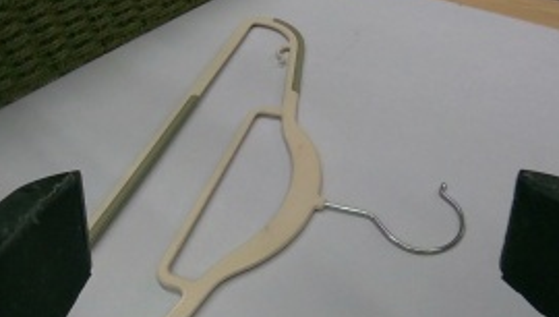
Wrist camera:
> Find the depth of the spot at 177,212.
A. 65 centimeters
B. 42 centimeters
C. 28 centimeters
C.
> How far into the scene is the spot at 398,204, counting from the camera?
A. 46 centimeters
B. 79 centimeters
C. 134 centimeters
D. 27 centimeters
D.
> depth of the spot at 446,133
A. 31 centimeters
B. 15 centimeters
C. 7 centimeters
A.
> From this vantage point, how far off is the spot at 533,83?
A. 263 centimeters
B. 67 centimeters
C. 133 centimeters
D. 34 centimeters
D.
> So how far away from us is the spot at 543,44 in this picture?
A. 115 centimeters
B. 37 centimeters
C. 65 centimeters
B.
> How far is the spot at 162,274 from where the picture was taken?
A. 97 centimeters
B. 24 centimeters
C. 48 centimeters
B.
